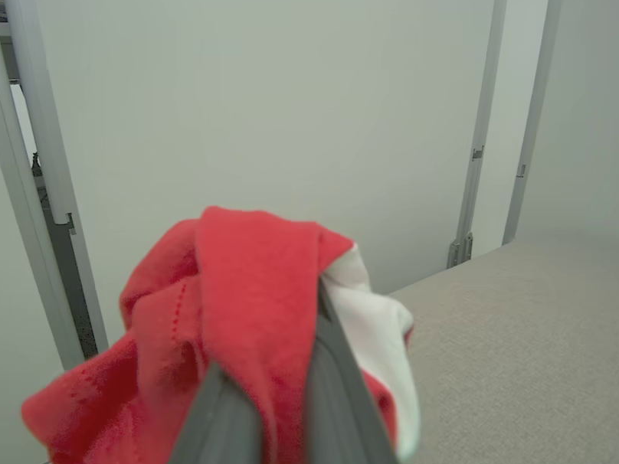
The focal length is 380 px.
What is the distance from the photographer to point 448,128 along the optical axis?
3.330ft

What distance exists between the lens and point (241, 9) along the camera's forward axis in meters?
0.586

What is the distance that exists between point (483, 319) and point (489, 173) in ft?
2.387

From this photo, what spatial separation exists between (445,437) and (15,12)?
663 mm

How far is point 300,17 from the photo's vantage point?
65.3cm

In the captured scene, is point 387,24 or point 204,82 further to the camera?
point 387,24

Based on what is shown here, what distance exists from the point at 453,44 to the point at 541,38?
21.5cm

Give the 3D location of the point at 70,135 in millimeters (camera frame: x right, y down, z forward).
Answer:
(-327, -134, 495)

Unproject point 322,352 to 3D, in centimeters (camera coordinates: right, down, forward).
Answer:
(0.2, 2.2, 6.9)

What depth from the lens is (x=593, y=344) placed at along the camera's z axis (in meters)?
0.462

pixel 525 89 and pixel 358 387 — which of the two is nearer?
pixel 358 387

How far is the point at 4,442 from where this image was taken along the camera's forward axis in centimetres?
53.8

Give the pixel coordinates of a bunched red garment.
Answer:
(230,278)

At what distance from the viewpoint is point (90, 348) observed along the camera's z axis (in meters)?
0.595

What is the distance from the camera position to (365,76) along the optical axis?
2.566ft

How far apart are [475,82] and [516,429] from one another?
0.924 m

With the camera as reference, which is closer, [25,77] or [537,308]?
[25,77]

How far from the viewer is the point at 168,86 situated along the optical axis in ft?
1.821
